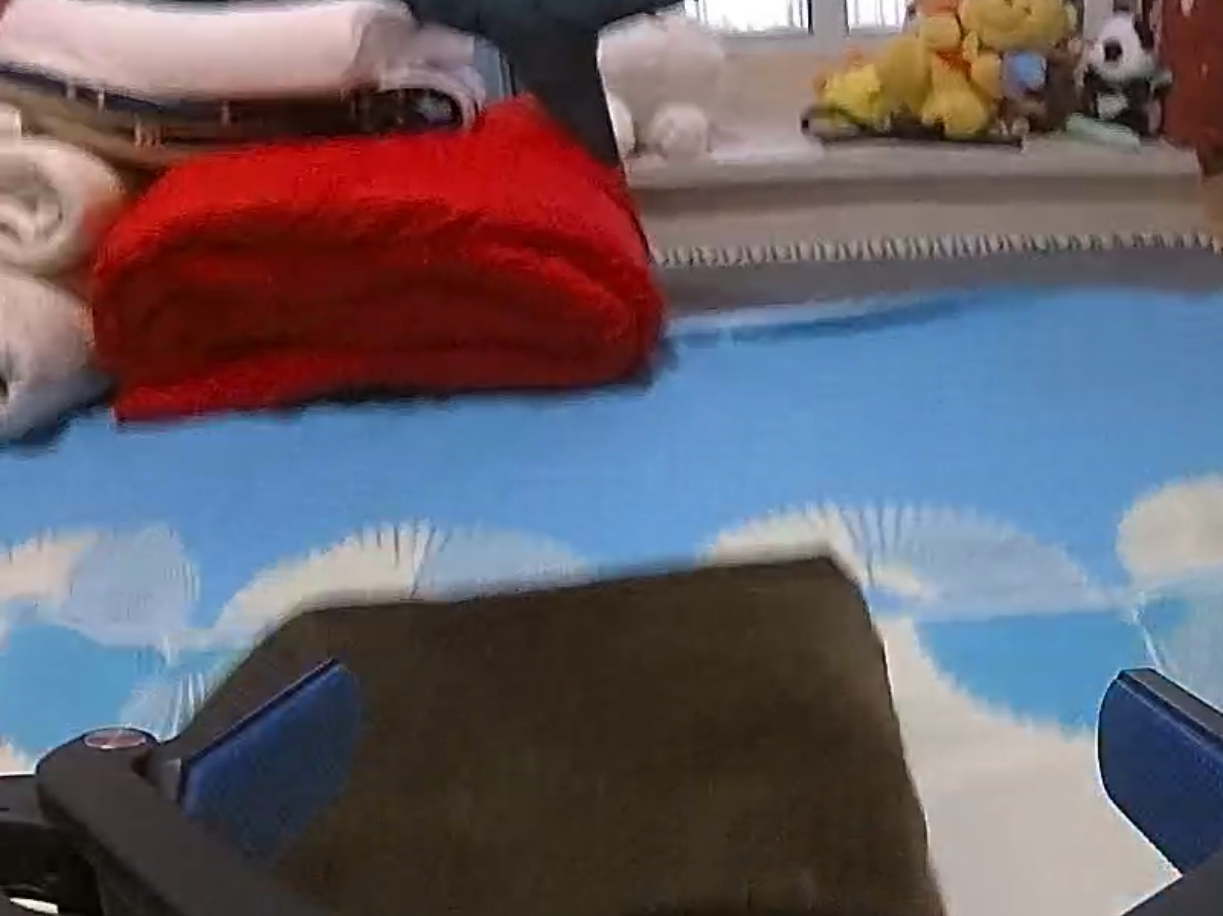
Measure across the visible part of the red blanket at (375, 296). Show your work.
Real span ≈ 25.7 cm
Edge pixels: (364, 138), (383, 391)
Span in the image = sqrt((383 - 364)^2 + (391 - 138)^2) = 254 px
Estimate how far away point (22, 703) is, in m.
0.60
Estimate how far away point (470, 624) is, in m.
0.56
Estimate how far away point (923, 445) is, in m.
0.95
